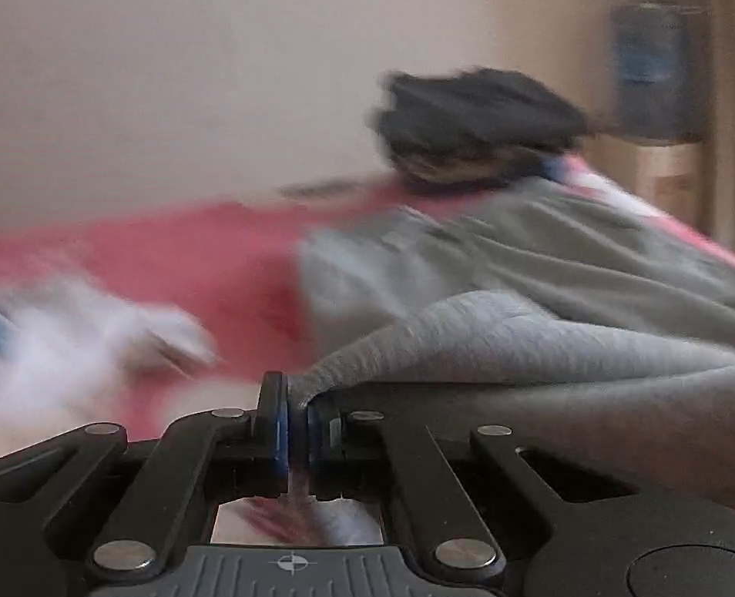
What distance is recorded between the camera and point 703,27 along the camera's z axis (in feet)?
4.287

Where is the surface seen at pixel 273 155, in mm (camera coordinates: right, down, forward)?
(-258, -398, 1563)

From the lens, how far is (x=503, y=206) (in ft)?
2.167

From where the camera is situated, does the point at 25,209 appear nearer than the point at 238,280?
No

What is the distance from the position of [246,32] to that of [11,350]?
1.340m

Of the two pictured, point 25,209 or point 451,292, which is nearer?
point 451,292

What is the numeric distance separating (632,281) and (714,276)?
10.1 cm

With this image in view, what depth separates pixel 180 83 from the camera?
143.0 centimetres

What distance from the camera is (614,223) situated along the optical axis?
0.578 metres

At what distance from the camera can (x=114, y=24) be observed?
1325mm

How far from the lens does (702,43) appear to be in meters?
1.329

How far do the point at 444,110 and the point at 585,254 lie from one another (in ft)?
1.050

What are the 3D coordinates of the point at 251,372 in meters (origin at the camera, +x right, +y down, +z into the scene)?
(-0.091, 0.059, 0.449)

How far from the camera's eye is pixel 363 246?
601mm

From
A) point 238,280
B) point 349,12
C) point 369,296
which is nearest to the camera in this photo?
point 369,296

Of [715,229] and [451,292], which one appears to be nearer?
[451,292]

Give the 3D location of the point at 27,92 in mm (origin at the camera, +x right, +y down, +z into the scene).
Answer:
(-946, -574, 1338)

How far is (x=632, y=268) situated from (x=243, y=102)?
1.263 meters

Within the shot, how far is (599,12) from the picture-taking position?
1505 millimetres

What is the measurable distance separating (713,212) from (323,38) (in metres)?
1.249

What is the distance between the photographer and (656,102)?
56.53 inches

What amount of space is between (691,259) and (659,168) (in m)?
1.177

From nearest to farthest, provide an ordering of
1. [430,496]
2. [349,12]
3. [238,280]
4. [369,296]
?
[430,496], [369,296], [238,280], [349,12]
